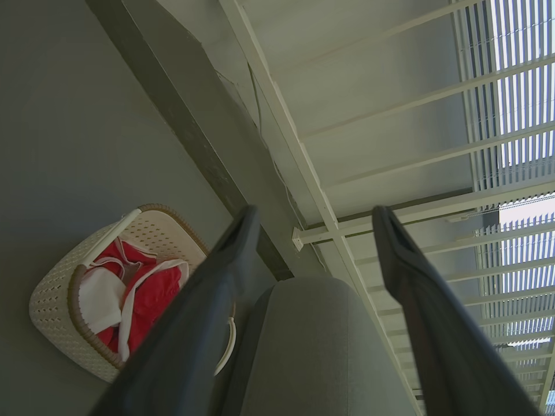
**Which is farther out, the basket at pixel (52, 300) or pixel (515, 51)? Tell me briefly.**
Farther: pixel (515, 51)

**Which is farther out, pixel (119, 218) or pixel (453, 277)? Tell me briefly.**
Farther: pixel (453, 277)

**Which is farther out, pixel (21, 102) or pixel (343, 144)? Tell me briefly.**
Farther: pixel (343, 144)

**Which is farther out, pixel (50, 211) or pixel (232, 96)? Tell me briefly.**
Farther: pixel (232, 96)

